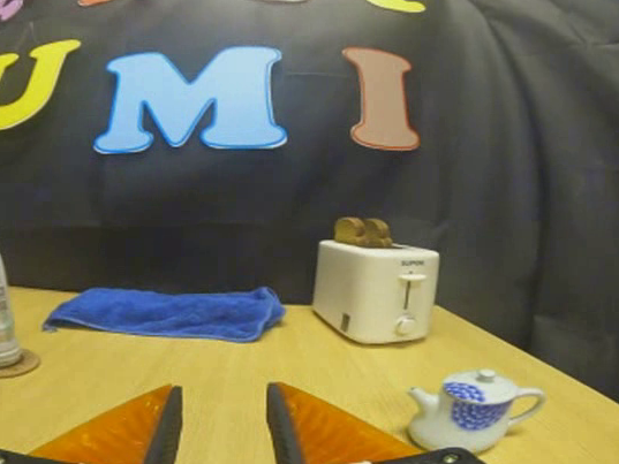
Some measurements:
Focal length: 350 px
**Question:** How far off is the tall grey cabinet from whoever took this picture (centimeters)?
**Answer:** Not visible.

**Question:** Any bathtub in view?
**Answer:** No.

**Question:** Let me know whether the white-and-blue teapot is farther from the camera than 8 centimeters.
**Answer:** Yes.

**Question:** How far is the white toaster at (376, 290) located from point (383, 115) (centimeters)?
**Answer:** 45.3

